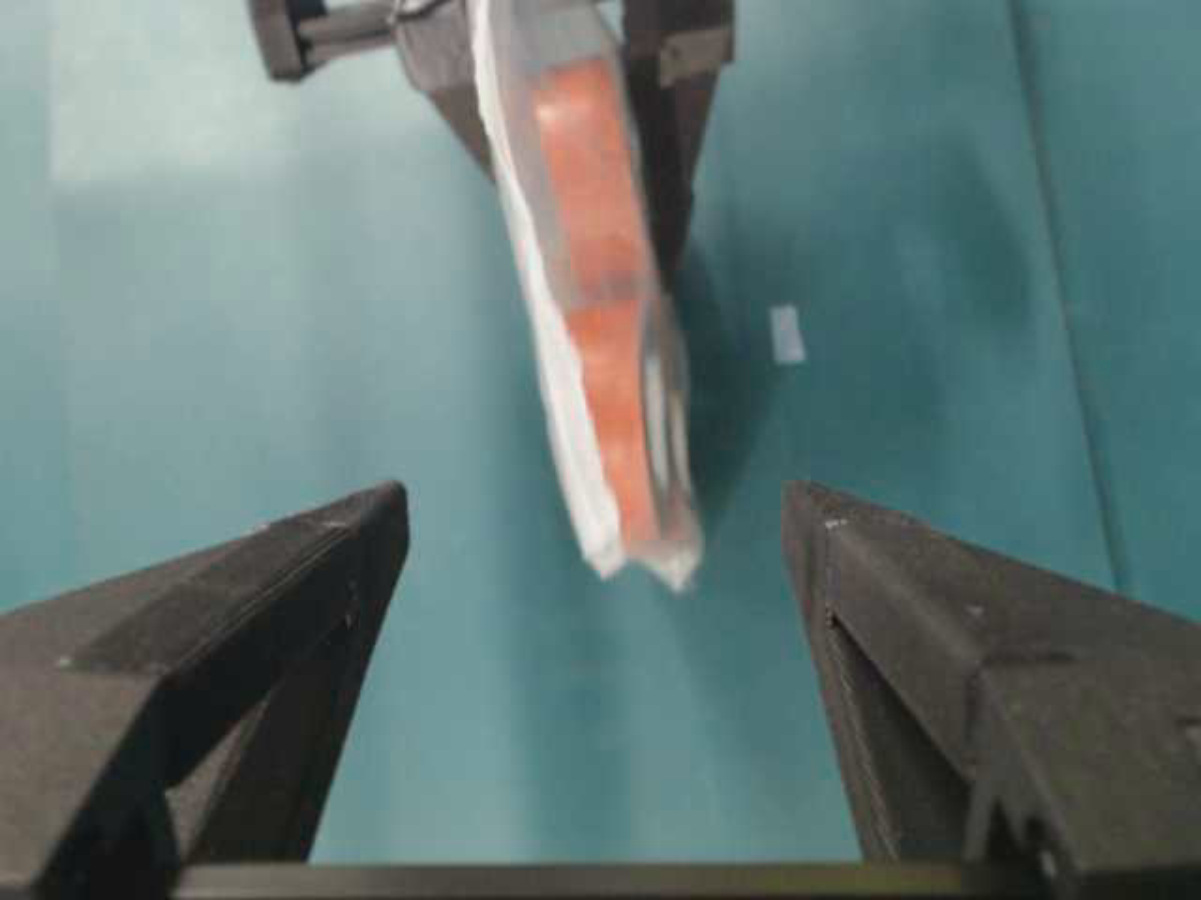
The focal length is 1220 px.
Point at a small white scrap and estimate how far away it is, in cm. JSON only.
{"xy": [789, 334], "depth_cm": 39.0}
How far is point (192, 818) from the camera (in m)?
0.116
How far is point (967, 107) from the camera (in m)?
0.392
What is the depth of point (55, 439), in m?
0.423
